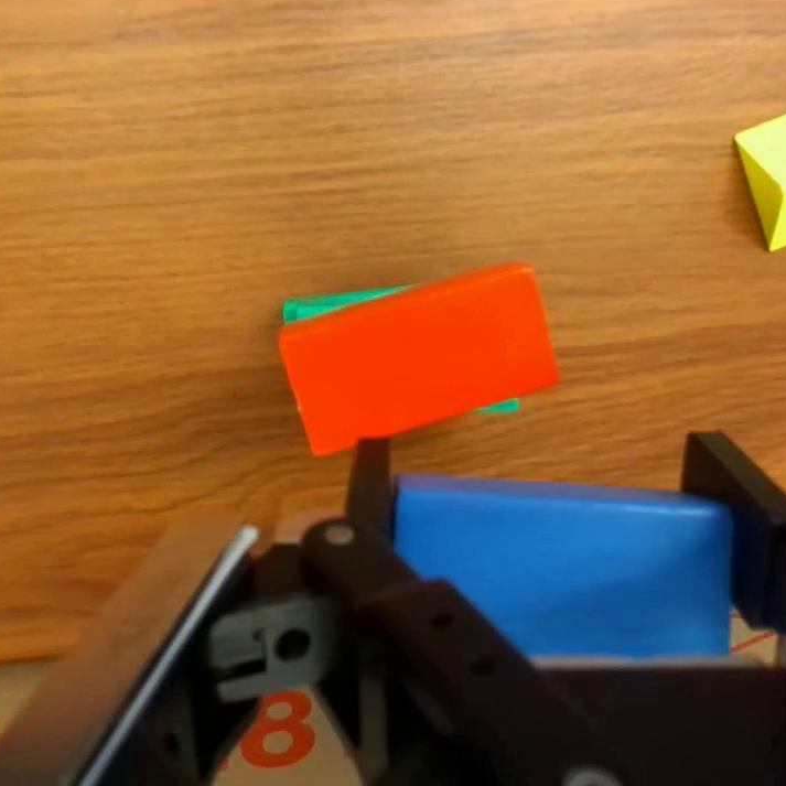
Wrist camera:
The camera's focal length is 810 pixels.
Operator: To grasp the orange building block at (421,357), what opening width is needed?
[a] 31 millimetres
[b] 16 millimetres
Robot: a
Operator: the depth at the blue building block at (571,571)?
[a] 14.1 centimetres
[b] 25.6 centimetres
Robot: a
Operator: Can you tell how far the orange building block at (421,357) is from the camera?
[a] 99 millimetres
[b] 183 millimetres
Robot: b
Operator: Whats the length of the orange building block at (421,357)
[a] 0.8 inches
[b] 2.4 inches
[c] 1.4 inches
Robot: b
